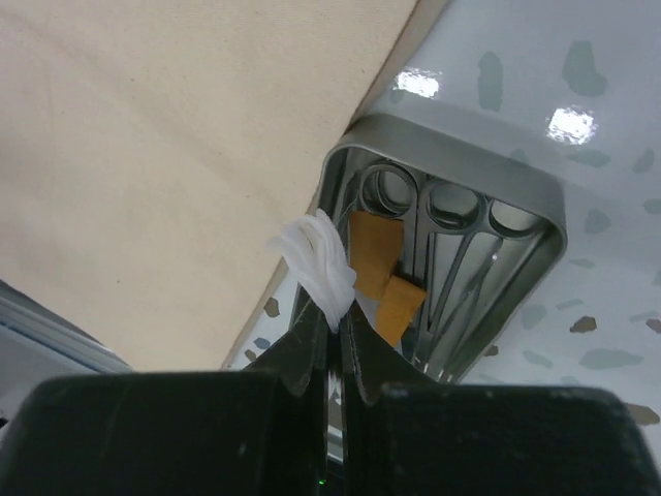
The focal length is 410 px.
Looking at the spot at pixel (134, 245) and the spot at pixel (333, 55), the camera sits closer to the spot at pixel (333, 55).
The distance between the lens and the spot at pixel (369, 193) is 17.7 centimeters.
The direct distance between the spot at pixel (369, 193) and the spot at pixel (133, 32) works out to 12.1 centimeters.
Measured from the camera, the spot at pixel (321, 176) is 14.9 centimeters away.
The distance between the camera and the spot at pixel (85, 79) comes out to 19.7 centimeters.
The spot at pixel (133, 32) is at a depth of 17.1 centimeters.
